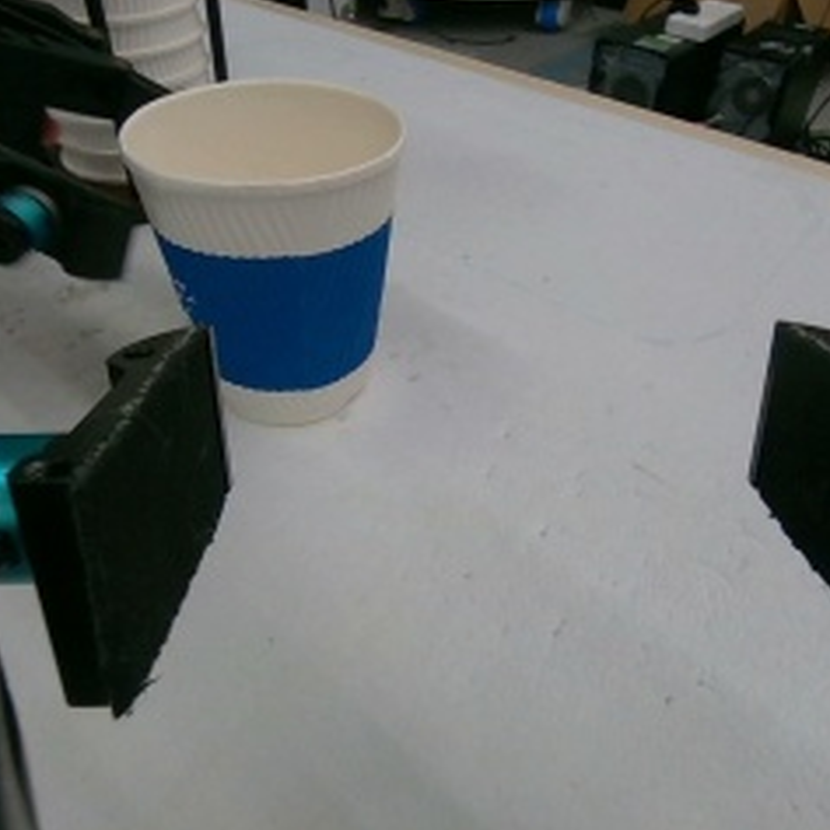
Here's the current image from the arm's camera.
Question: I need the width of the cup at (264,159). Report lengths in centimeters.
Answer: The cup at (264,159): about 6.5 centimeters.

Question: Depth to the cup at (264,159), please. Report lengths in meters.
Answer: Around 0.250 meters.

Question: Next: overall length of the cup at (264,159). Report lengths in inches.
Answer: Estimated 4.3 inches.

